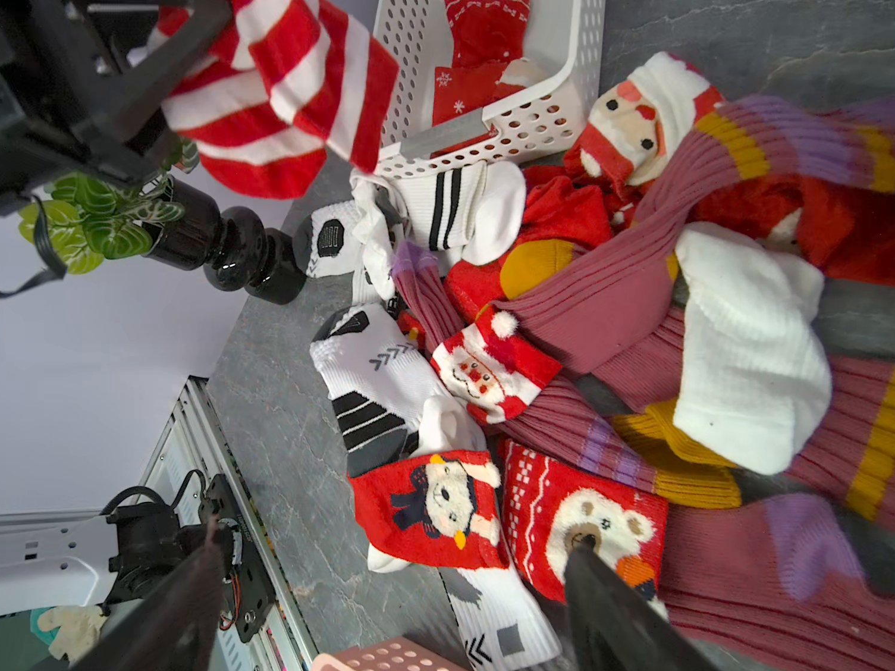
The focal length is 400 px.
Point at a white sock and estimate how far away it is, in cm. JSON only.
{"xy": [753, 403], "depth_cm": 19.6}
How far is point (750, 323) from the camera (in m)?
0.210
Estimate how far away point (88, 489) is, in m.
0.724
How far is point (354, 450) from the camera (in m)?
0.310
